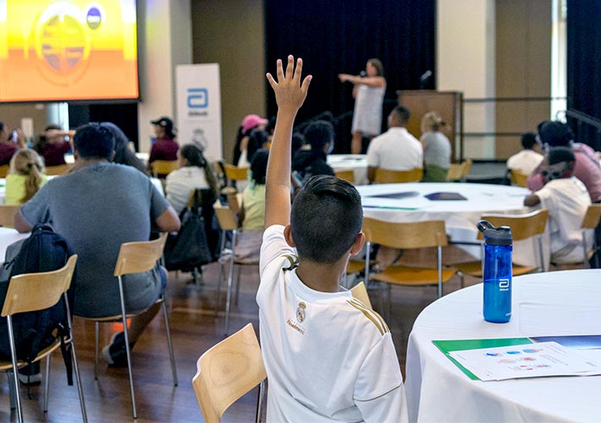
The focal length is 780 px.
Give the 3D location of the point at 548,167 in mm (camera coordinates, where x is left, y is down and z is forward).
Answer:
(-1510, -266, 4762)

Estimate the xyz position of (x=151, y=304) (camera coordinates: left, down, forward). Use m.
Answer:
(0.73, 0.46, 3.83)

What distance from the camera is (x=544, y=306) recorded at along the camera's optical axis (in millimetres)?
2217

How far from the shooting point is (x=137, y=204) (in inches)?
147

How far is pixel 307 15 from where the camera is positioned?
43.3 ft

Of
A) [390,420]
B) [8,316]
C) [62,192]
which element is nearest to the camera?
[390,420]

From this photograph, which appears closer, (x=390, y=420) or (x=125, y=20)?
(x=390, y=420)

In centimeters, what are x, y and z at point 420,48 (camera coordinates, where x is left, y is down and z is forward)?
(-191, -260, 1244)

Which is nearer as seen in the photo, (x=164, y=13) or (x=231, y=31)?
(x=164, y=13)

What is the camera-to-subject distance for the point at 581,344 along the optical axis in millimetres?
1852

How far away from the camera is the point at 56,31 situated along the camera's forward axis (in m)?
11.5

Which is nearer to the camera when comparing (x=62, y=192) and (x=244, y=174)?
(x=62, y=192)

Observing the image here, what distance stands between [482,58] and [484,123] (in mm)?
924

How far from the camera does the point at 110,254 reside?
361 centimetres

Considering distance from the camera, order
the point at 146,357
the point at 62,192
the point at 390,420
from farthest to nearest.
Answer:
the point at 146,357, the point at 62,192, the point at 390,420

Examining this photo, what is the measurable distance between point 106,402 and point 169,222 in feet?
3.01

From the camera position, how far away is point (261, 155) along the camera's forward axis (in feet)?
16.1

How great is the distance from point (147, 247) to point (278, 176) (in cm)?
157

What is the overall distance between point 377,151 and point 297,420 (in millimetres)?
5541

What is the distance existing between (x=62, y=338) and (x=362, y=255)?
250 centimetres

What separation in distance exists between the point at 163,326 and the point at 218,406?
3236 millimetres

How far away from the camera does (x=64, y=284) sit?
2.96 meters

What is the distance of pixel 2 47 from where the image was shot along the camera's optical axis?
1166cm
